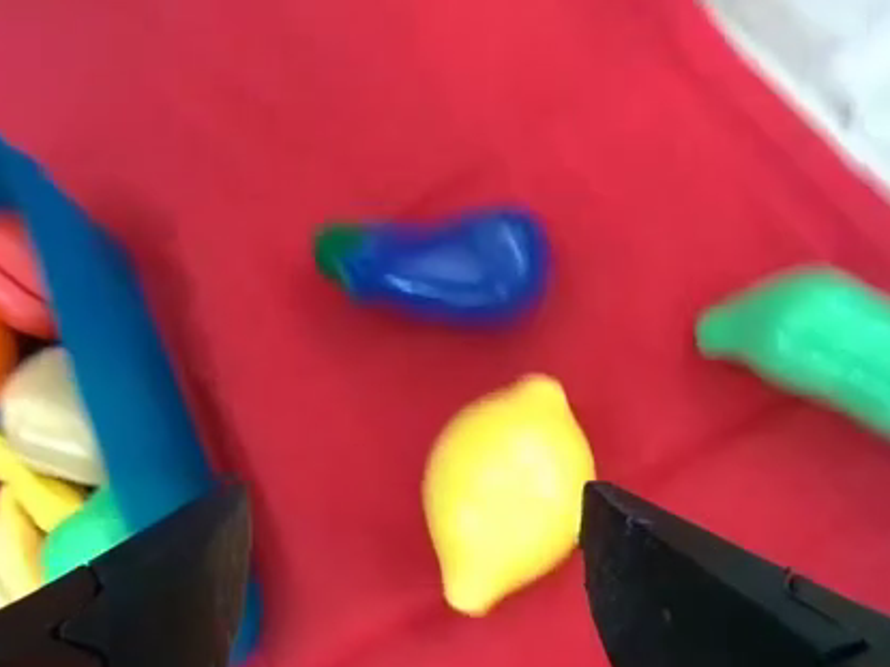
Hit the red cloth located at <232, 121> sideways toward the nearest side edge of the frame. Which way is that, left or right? Left
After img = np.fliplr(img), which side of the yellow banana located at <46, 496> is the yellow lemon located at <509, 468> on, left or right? Left
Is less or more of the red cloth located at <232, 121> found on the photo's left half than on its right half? More
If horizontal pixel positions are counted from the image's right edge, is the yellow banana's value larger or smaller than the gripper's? Larger
